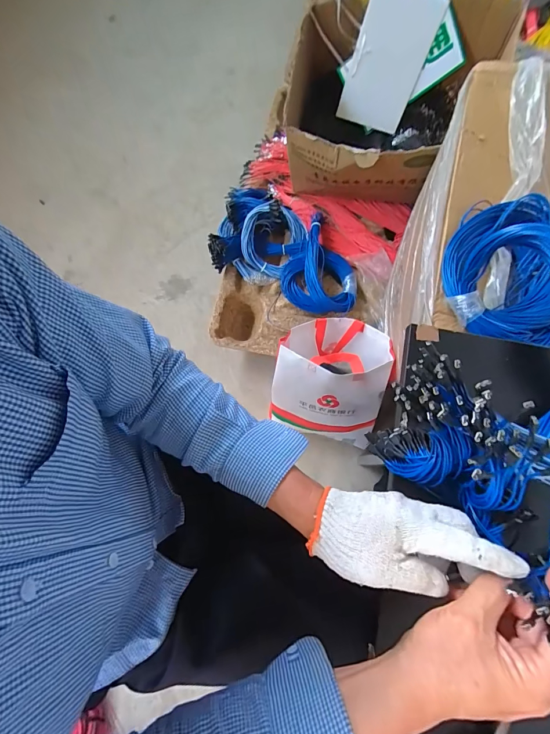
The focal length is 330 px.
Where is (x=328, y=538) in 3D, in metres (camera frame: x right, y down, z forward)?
(0.047, 0.151, 0.290)

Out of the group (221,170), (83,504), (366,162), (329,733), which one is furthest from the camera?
(221,170)

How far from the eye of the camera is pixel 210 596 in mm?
417

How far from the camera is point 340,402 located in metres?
0.788

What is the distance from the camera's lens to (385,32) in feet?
2.944

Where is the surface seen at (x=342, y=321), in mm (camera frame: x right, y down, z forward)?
(176, -118, 855)

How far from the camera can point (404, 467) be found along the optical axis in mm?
355

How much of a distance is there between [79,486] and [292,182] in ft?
3.575

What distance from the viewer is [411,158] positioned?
795 mm

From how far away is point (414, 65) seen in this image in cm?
99.4

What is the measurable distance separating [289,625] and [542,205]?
717 mm

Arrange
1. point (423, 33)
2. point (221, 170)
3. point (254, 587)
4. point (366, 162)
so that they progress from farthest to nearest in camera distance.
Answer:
point (221, 170) > point (423, 33) > point (366, 162) > point (254, 587)

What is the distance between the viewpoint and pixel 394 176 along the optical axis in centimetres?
88.3

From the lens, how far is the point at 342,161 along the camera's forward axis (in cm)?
85.6

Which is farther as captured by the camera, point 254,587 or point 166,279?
point 166,279

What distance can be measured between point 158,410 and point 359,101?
1219 mm

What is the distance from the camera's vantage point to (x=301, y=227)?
3.548ft

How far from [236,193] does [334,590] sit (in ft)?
3.419

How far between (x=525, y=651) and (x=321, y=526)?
162 millimetres

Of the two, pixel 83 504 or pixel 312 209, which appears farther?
pixel 312 209

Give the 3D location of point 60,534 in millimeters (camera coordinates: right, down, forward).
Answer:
(-224, 175, 343)

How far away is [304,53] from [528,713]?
123.8 cm

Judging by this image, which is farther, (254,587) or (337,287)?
(337,287)
